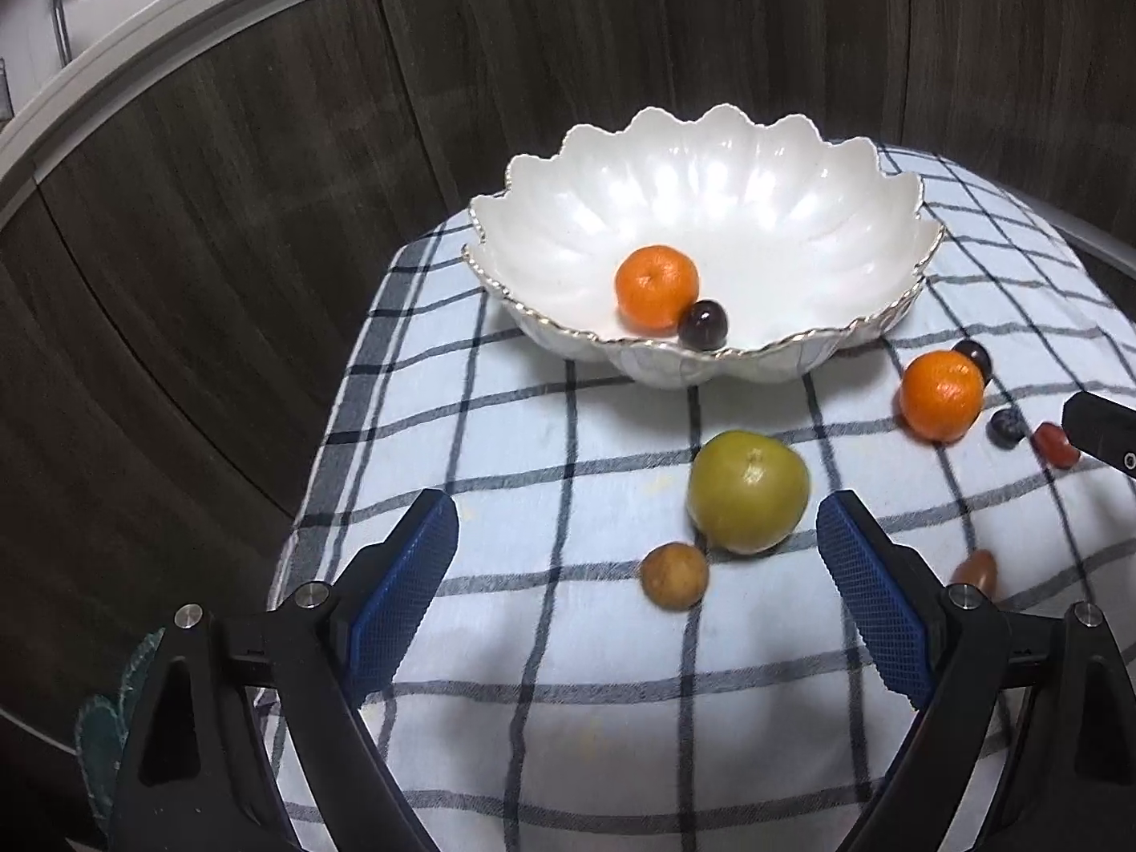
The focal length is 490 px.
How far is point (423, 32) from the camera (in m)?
0.406
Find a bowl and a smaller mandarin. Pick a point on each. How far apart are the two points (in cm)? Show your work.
Bowl: pixel (812, 247), depth ≈ 31.8 cm
Smaller mandarin: pixel (656, 283), depth ≈ 25.5 cm
Offset across the image ≈ 11.8 cm
Depth offset = 31.8 - 25.5 = 6.3 cm
Straight-line distance = √(offset across the image² + depth offset²) = √(11.8² + 6.3²) = 13.4 cm
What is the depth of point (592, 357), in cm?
22.2
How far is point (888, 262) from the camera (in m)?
0.260
